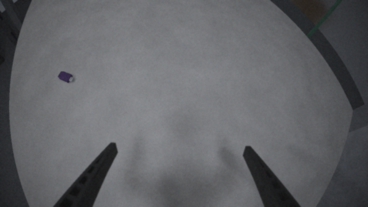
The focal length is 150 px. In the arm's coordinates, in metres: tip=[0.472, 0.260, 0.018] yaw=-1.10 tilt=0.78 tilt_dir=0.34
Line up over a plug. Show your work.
Plug: pixel (65, 76)
Spot straight below the gripper: (171, 156)
Offset right in the picture ≈ -0.189 m
Offset up in the picture ≈ 0.105 m
Picture right, in the arm's axes = (cos(yaw), sin(yaw)) = (cos(-1.10), sin(-1.10)) = (0.454, -0.891)
Picture up, in the arm's axes = (-sin(yaw), cos(yaw)) = (0.891, 0.454)
Move = offset right × picture right + offset up × picture up = -0.189 × (0.454, -0.891) + 0.105 × (0.891, 0.454) = (0.008, 0.216) m
Goal = tip + move = (0.472, 0.260) + (0.008, 0.216) = (0.480, 0.476) m
Length of the move = √(0.008² + 0.216²) = 0.216 m
Lined up before moving (within 0.02 m)? 0.216 ≥ 0.02, so no
